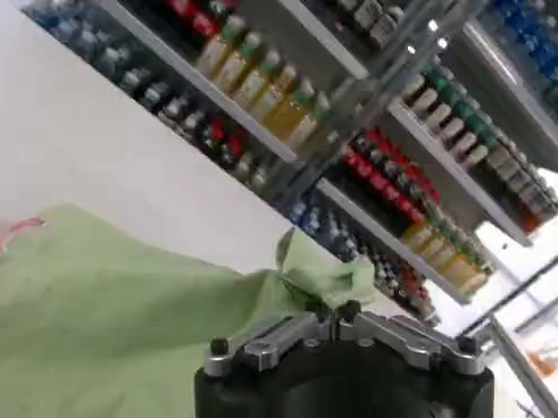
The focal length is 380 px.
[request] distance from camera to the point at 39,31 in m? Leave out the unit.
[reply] 0.48
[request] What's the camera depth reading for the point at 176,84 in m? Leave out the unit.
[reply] 1.40
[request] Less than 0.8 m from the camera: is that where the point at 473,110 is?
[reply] no
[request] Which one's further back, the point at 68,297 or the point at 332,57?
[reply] point at 332,57
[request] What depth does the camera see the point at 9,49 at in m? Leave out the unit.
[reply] 0.41
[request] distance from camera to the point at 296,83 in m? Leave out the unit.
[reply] 1.25
